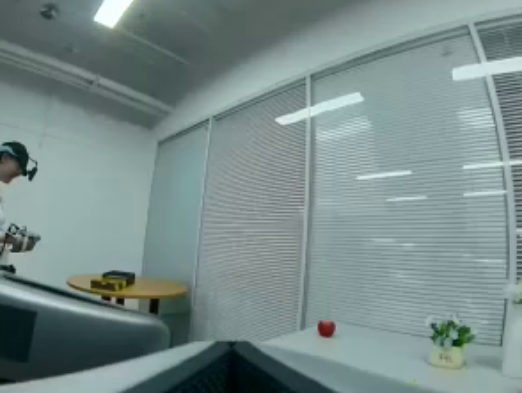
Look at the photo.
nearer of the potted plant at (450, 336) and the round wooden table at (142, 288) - The potted plant
